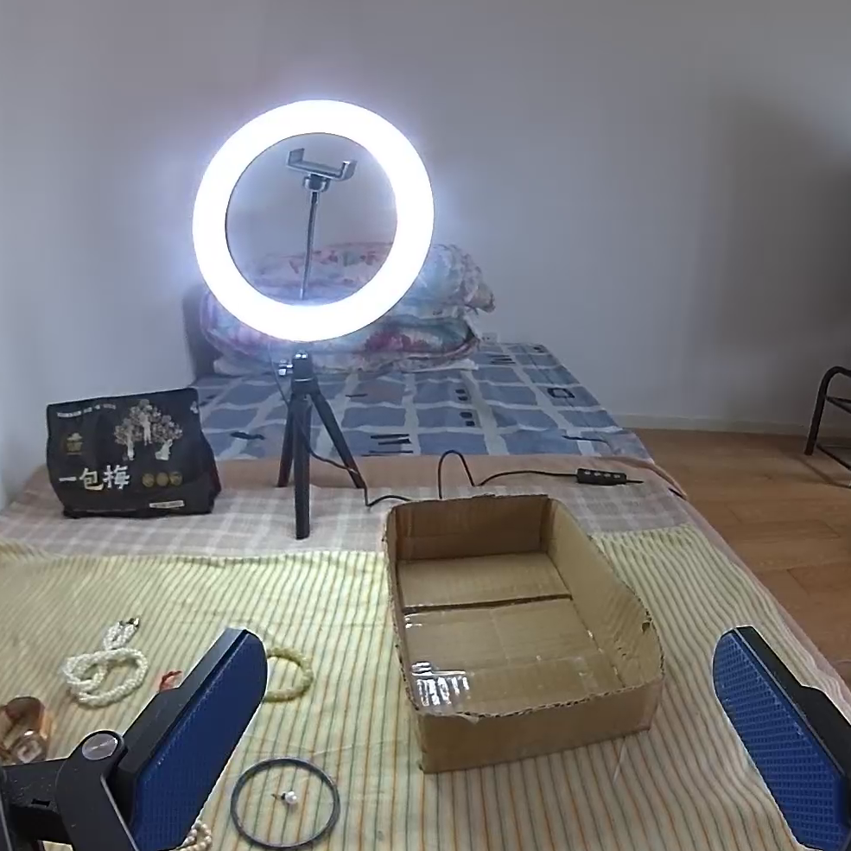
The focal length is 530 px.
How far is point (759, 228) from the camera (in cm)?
168.6
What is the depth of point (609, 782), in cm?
29.9
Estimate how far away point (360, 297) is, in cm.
52.3
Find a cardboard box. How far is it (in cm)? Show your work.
Pixel: (527, 649)
Edges: (396, 642), (640, 601)
Size in the image = √((640 − 396)² + (642 − 601)²) = 247 px
True size ≈ 19.6 cm
Depth = focal length × true size ÷ size in the image = 530 × 19.6 ÷ 247 = 42.1 cm
